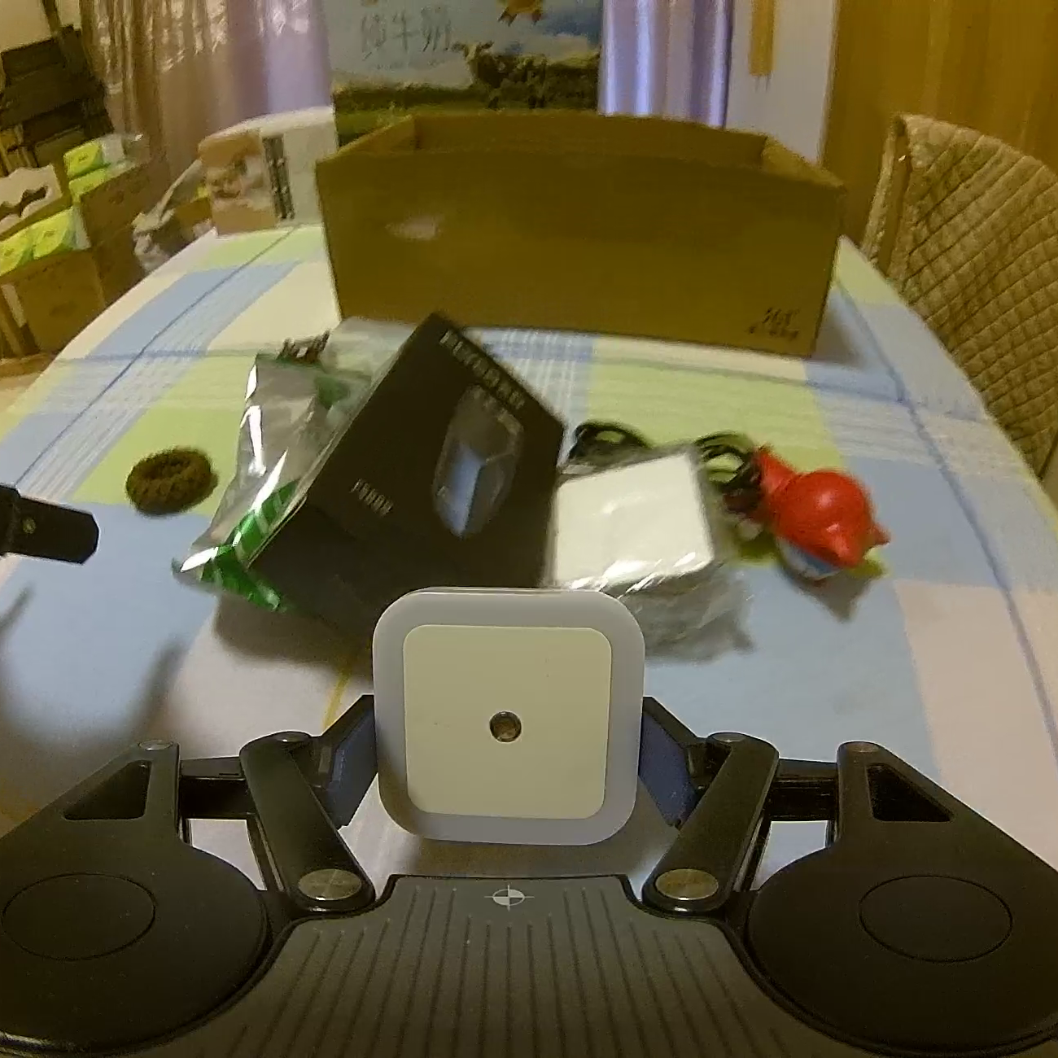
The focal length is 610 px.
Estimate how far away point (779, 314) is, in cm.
35.0
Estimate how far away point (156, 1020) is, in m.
0.033
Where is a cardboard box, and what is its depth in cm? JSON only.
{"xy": [542, 218], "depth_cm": 32.8}
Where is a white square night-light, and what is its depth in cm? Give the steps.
Position in the image: (506, 699)
Edge pixels: (375, 714), (639, 718)
Apparent size = √((639 - 375)² + (718 - 714)²) = 264 px
True size ≈ 5.2 cm
Distance = focal length × true size / apparent size = 610 × 5.2 / 264 = 12.0 cm
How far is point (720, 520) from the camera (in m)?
0.208
